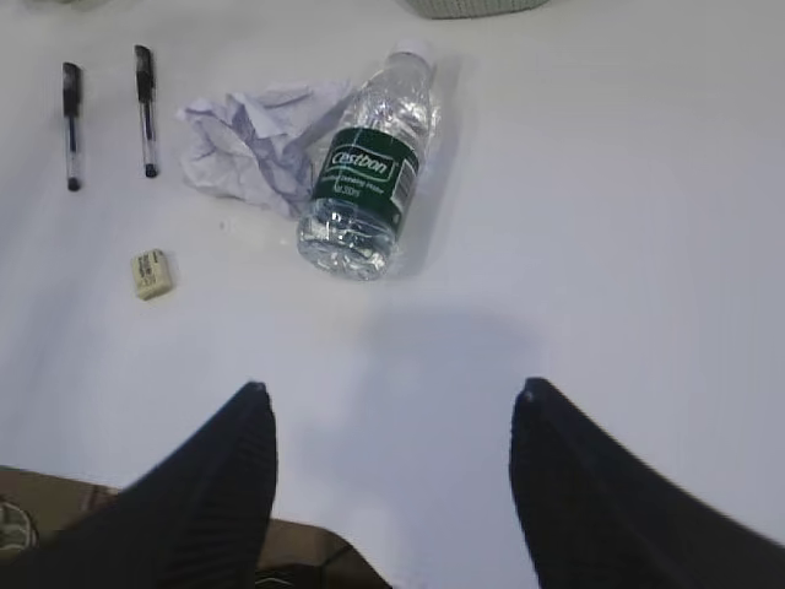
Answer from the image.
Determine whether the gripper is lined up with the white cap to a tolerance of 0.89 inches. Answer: no
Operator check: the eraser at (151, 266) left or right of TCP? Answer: My answer: left.
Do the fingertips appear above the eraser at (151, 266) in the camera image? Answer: No.
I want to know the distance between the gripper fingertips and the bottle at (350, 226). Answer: Around 9.4 inches, I'd say.
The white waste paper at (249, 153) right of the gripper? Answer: no
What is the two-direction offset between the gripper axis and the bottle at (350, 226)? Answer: You'd move 0.7 inches left and 2.0 inches down.
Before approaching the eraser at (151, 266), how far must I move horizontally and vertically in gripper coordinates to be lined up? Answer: The gripper should go 6.4 inches left and 4.0 inches down.
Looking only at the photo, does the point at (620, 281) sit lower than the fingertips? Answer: No.
